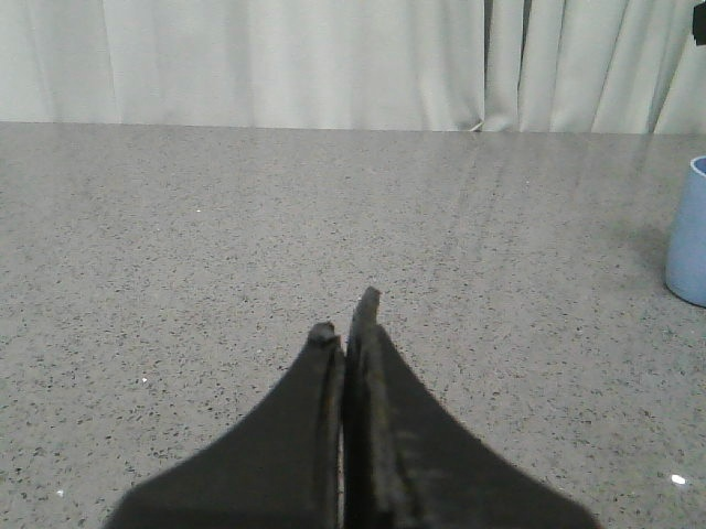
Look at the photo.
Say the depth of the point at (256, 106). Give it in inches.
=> 30.8 in
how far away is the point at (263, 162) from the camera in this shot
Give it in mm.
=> 669 mm
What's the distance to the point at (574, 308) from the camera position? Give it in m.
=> 0.425 m
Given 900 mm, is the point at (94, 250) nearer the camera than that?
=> yep
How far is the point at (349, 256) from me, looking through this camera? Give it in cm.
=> 48.1 cm
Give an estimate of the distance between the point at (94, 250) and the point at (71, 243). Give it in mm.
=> 27 mm
